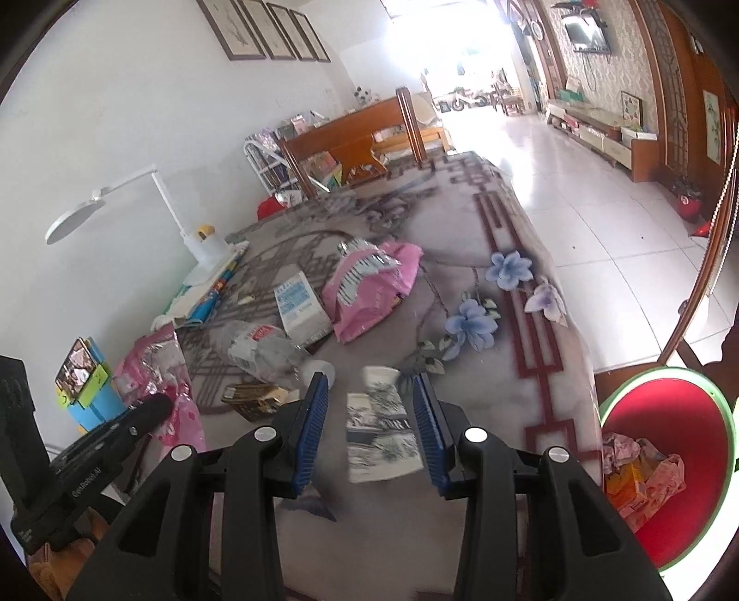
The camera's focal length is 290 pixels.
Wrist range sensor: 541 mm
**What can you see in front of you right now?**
My black gripper is over a long patterned table holding snack bags, a plastic bottle and a lamp, with a red bin beside it and a bright tiled room beyond.

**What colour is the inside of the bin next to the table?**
The inside of the bin is red.

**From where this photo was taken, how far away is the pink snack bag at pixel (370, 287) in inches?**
approx. 11.4 in

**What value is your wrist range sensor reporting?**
My wrist range sensor is reporting 541 mm.

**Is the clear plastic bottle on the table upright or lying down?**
Lying on its side

